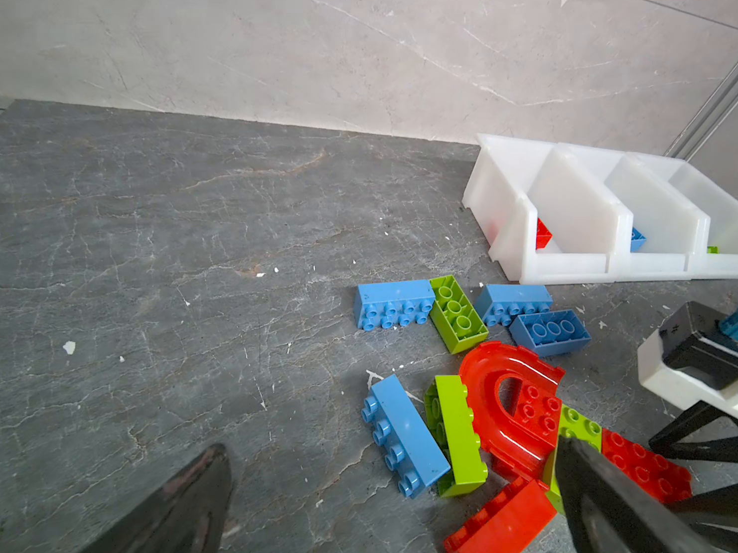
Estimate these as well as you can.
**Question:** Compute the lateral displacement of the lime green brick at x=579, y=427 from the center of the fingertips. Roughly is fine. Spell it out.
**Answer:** right by one hundred thirty-six millimetres

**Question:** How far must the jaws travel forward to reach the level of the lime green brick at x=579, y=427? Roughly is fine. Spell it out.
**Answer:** one hundred twelve millimetres

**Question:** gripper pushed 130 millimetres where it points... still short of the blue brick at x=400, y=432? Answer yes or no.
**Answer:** no

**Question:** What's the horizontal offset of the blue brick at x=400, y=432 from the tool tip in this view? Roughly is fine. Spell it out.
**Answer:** right by three millimetres

